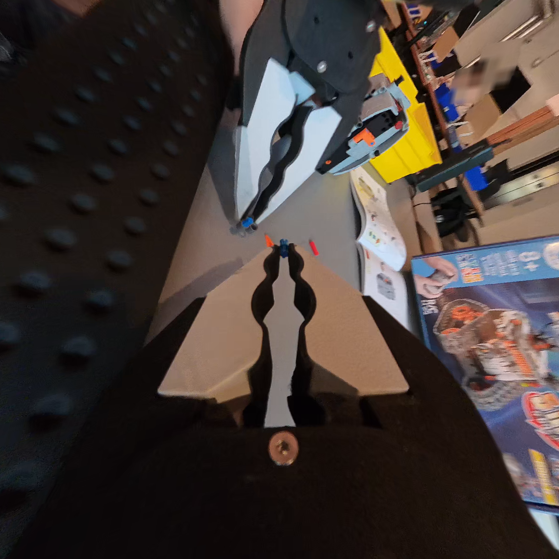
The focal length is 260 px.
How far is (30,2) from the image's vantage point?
13.4cm

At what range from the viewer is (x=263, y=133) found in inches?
6.54

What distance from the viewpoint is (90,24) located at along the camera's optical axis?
0.16 metres

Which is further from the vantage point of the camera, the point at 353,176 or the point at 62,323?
the point at 353,176

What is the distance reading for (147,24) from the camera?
0.606ft

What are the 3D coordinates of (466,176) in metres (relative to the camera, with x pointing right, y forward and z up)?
(1.541, 2.005, 0.852)

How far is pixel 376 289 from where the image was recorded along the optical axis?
1.129 feet

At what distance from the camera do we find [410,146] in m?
0.45

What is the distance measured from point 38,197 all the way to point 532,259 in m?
0.53

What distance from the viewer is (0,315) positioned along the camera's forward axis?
99 millimetres

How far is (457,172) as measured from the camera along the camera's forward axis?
0.67m

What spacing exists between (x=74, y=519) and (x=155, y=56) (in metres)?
0.25

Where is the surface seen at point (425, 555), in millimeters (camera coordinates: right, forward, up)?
(22, 39, -41)

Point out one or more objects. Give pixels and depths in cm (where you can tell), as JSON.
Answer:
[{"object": "toy box", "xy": [517, 360], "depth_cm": 32.4}, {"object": "yellow bin", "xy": [402, 135]}]

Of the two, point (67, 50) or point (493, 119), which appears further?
point (493, 119)

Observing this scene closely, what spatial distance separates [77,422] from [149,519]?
85 mm

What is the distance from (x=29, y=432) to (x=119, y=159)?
131mm

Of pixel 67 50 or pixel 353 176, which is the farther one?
pixel 353 176
